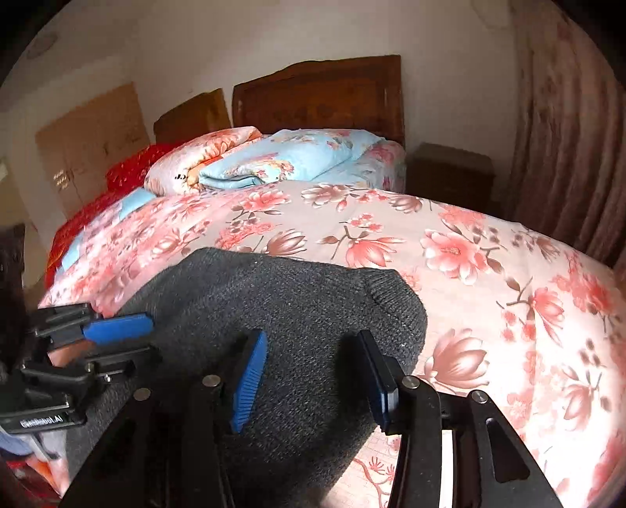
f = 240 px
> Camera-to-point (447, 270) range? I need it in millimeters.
201
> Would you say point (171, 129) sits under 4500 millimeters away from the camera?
Yes.
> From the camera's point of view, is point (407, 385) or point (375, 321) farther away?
point (375, 321)
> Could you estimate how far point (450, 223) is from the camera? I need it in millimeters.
255
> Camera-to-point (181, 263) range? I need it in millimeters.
195
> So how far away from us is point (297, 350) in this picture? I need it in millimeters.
122
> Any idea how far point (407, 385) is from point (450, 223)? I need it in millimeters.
249
